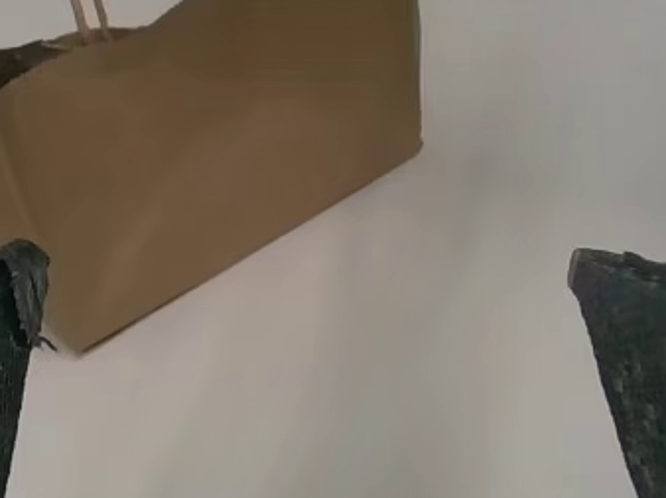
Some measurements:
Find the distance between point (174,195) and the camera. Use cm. 31.8cm.
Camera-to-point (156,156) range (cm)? 30.2cm.
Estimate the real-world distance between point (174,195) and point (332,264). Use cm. 8.3cm.
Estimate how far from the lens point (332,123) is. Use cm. 35.6cm.
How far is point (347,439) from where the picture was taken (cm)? 29.8cm.
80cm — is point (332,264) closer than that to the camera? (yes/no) Yes.
